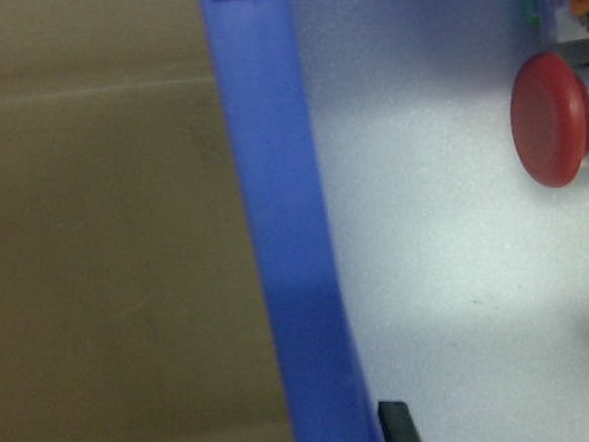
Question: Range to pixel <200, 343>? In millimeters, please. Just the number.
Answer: 319

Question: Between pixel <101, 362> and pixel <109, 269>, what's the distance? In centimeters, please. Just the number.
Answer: 5.1

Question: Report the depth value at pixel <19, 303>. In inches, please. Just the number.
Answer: 12.2

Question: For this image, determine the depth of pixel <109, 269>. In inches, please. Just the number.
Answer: 12.0

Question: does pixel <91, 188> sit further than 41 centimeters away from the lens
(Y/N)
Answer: N

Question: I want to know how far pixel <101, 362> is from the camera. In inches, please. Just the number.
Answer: 12.6

